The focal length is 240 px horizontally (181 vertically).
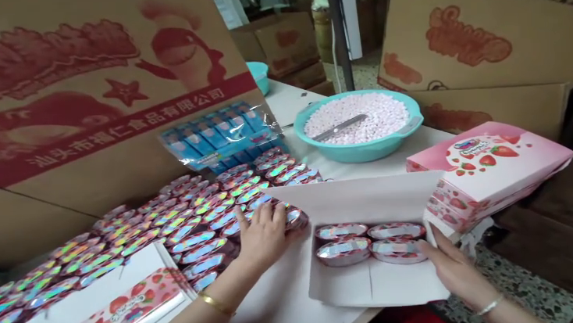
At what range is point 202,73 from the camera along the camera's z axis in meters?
0.57

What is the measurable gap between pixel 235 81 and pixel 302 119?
18.7cm

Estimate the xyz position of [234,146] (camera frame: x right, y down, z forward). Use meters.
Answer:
(-0.118, -0.043, 0.626)

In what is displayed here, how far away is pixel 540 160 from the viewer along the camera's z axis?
28.9 centimetres

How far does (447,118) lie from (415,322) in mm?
580

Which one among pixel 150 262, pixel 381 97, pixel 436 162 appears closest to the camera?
pixel 436 162

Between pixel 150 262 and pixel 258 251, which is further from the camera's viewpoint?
pixel 150 262

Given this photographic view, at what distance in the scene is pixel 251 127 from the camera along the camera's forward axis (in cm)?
61.4

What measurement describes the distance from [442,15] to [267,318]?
731 millimetres

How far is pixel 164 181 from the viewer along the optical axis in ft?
2.54

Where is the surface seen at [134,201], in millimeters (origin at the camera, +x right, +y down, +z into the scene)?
(-425, 156, 791)

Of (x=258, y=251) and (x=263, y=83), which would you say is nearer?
(x=258, y=251)

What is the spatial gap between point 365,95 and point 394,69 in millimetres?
106

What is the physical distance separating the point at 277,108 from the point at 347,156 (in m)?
0.51

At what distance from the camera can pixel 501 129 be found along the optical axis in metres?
0.35

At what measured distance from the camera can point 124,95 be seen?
53.7cm

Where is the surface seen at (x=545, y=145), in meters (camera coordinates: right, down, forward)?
(0.387, -0.035, 0.304)

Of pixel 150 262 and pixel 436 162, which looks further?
pixel 150 262

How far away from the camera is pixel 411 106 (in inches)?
22.49

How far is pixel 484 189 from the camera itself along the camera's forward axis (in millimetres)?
285

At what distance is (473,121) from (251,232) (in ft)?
1.85

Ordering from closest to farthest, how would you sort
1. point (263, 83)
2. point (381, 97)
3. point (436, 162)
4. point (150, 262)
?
point (436, 162) < point (150, 262) < point (381, 97) < point (263, 83)

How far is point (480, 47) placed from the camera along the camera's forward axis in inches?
15.55
